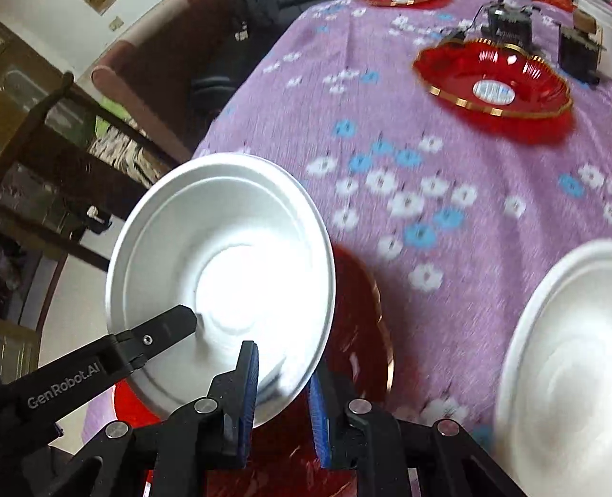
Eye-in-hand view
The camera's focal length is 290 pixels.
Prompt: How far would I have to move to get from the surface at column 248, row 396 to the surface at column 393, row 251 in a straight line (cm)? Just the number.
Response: 14.3

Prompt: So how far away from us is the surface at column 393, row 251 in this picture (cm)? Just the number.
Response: 19.5

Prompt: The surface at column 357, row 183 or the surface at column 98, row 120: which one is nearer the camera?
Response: surface at column 357, row 183

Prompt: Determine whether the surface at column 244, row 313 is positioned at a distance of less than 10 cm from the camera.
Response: No

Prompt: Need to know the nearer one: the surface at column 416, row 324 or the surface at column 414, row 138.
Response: surface at column 416, row 324

